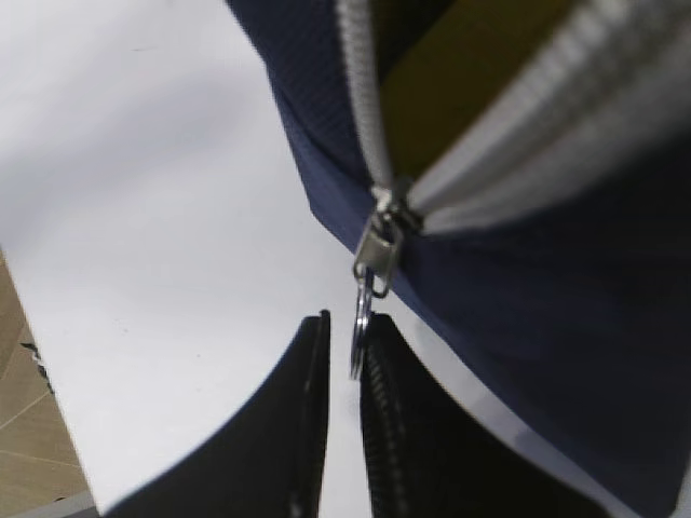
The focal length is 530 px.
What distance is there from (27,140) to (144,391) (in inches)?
6.12

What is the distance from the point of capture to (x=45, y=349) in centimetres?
20.9

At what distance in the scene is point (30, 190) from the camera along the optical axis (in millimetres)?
251

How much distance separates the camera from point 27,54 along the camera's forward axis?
0.990 feet

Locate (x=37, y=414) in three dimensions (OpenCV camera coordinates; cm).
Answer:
(-62.2, 35.2, 106.9)

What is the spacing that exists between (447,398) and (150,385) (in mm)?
143

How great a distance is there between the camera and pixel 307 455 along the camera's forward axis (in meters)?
0.08

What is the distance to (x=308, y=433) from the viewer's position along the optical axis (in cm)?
7.8

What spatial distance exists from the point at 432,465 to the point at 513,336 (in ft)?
0.13

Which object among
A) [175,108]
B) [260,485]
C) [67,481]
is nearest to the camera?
[260,485]

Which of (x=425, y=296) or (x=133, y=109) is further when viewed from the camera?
(x=133, y=109)

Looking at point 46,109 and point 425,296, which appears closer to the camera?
point 425,296

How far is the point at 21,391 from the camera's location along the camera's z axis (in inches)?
43.39

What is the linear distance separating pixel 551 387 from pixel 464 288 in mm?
31

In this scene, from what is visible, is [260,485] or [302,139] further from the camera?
[302,139]

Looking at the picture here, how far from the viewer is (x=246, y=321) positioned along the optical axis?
0.20 m

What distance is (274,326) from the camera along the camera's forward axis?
0.633 feet

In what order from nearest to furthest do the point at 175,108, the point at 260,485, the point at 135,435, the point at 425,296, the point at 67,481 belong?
the point at 260,485
the point at 425,296
the point at 135,435
the point at 175,108
the point at 67,481

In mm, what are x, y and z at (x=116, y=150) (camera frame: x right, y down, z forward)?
(-109, -42, 251)

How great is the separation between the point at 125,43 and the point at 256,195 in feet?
0.44

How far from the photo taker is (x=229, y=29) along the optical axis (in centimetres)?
27.1

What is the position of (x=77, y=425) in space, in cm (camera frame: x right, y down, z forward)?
(-9.7, 6.7, 19.1)

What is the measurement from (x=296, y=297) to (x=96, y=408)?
0.08 metres
